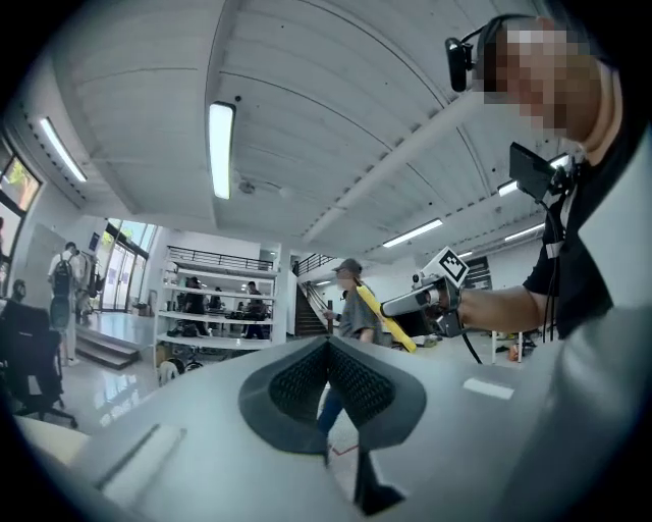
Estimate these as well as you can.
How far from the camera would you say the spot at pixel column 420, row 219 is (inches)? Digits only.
109.6
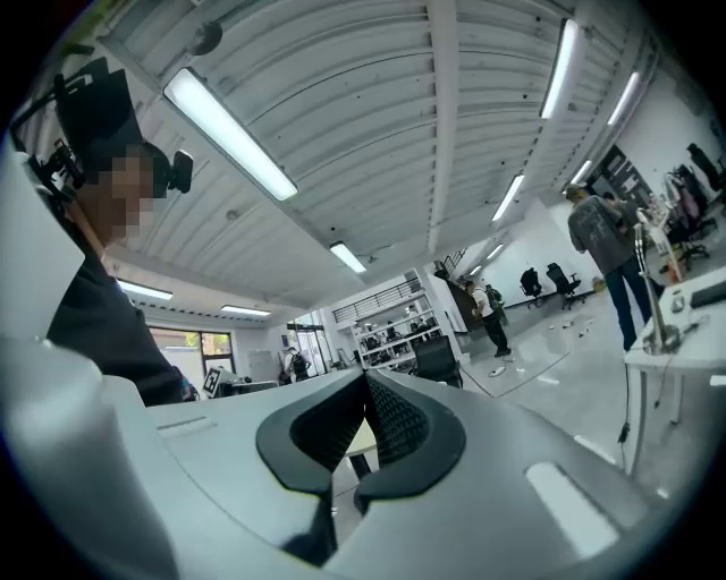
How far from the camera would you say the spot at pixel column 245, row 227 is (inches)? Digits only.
70.4
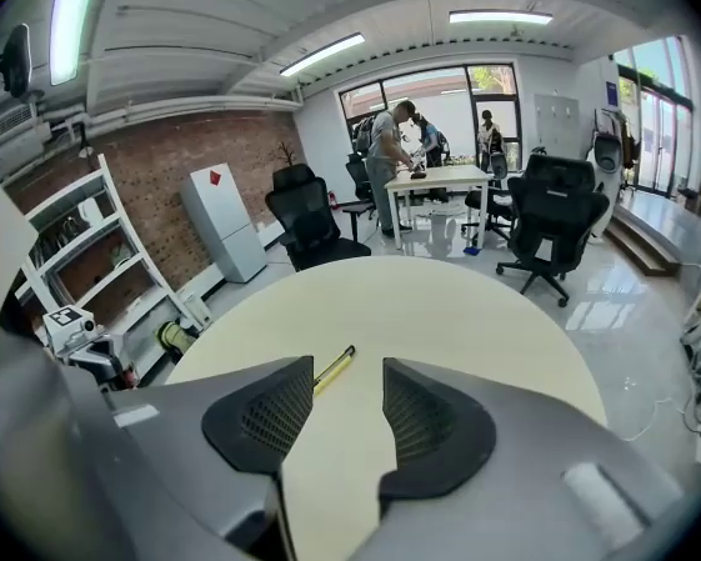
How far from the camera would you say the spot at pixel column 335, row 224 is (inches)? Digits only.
65.0
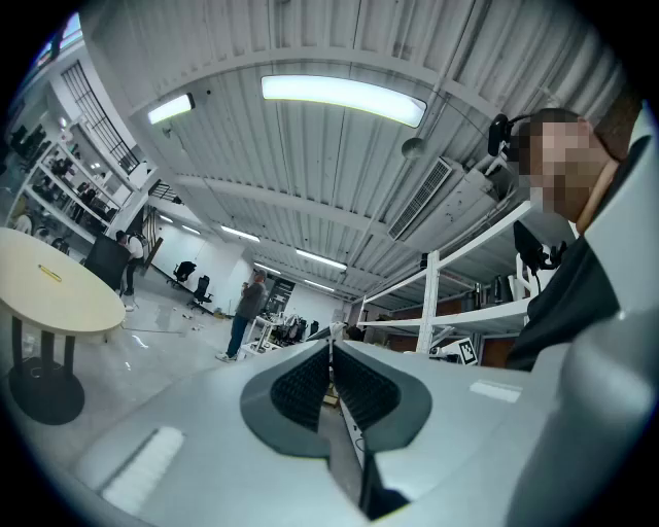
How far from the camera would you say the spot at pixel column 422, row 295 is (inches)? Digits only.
67.4
